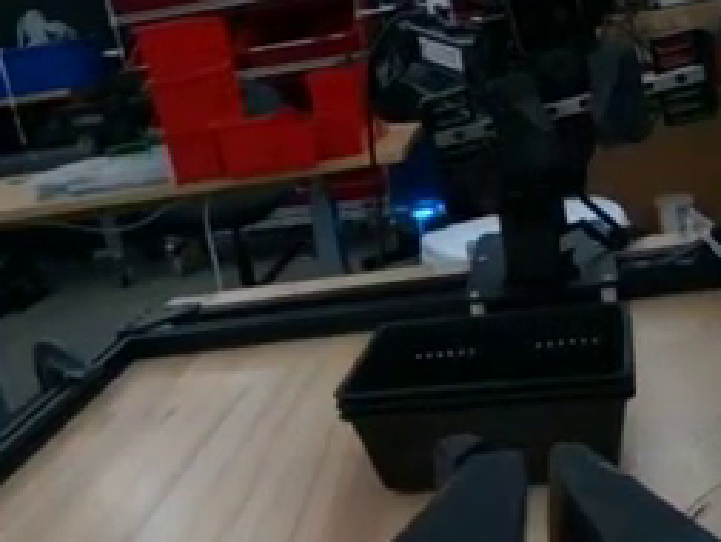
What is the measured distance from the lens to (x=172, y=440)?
627mm

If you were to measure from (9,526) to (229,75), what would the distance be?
5.991 feet

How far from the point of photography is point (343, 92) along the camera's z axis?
222.8 cm

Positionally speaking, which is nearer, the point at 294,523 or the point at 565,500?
the point at 565,500

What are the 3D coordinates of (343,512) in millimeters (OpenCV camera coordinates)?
(-8, 129, 490)

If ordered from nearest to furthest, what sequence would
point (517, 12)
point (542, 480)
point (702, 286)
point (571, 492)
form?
1. point (571, 492)
2. point (542, 480)
3. point (517, 12)
4. point (702, 286)

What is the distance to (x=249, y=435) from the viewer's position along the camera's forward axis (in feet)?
2.008

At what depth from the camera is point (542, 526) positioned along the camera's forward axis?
433mm

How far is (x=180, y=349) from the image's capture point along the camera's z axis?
81.3 centimetres

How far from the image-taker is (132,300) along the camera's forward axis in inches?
147.57

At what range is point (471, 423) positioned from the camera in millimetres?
474

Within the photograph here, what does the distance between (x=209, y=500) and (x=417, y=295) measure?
12.68 inches

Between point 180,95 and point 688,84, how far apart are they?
72.79 inches

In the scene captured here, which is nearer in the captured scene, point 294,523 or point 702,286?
point 294,523

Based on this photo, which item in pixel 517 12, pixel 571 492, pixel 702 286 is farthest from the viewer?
pixel 702 286

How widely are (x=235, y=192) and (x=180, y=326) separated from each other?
4.645 feet

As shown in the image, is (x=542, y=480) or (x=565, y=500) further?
(x=542, y=480)

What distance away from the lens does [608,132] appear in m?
0.550

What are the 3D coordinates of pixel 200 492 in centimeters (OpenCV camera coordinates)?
(-9.2, 13.0, 54.8)

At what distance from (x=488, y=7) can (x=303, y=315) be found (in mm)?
308

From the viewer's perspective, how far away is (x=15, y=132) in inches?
149.93

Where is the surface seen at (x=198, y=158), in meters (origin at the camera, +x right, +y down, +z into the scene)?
(-0.380, -0.265, 2.291)

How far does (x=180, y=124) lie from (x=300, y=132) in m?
0.293
